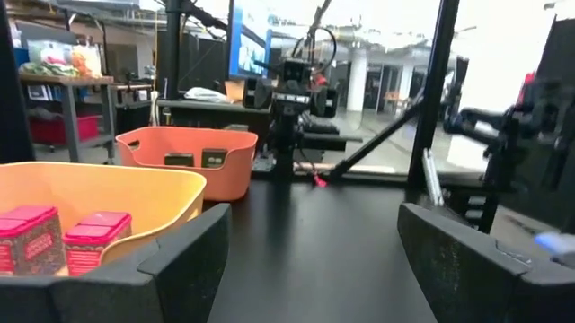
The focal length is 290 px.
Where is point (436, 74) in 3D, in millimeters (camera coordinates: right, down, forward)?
(363, -223, 719)

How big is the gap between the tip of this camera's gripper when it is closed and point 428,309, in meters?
0.32

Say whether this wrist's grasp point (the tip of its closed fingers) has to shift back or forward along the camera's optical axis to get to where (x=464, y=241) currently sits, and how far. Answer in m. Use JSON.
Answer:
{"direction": "back", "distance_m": 0.036}

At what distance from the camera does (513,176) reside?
0.79m

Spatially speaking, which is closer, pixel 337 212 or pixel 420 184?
pixel 337 212

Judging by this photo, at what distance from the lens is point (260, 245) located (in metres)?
0.46

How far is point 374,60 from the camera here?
14.031 ft

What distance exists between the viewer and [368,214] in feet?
1.93

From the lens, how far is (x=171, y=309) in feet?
0.21

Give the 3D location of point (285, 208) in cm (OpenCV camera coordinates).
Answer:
(-1.0, 9.0, 59.4)

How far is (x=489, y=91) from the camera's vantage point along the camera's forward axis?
12.486 ft

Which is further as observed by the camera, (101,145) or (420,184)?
(101,145)

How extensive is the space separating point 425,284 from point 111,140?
3850 mm

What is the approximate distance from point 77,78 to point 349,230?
3.09m

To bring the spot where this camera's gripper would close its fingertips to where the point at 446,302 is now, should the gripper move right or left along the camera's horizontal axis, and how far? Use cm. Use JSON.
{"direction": "right", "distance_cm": 3.3}

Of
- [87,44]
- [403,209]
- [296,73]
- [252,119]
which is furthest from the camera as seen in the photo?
[87,44]

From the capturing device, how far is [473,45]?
12.889ft

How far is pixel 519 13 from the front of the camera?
3612 mm

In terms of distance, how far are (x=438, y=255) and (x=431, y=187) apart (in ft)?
2.30

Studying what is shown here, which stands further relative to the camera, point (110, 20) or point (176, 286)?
point (110, 20)

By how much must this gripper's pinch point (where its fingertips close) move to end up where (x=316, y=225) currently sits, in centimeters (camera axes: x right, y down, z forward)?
(3.8, 9.2, 42.1)

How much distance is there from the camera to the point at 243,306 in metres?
0.33

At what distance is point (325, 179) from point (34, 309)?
2.471ft

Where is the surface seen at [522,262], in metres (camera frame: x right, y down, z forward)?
(0.051, 0.021, 0.063)

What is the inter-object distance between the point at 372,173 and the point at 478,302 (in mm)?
778

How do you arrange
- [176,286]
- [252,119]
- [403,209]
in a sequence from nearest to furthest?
[176,286], [403,209], [252,119]

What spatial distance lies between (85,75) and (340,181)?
314.0 centimetres
